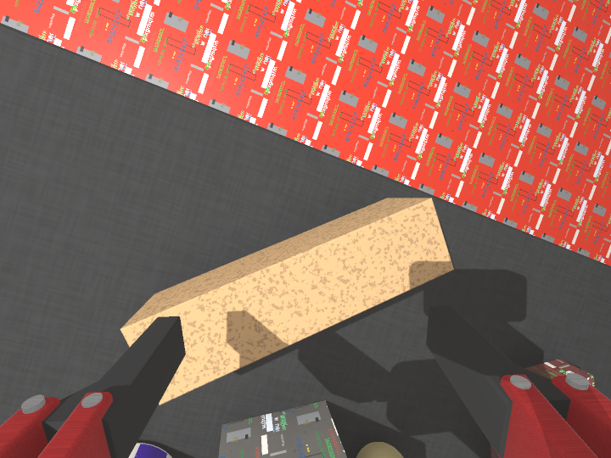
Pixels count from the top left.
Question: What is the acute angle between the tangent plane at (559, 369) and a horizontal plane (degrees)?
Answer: 90

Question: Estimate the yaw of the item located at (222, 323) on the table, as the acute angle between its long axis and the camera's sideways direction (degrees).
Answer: 21

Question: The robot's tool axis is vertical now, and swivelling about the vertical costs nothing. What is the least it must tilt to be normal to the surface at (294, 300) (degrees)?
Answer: 0

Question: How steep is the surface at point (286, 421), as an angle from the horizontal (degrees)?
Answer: 90

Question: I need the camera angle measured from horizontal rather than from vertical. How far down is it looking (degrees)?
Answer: 78

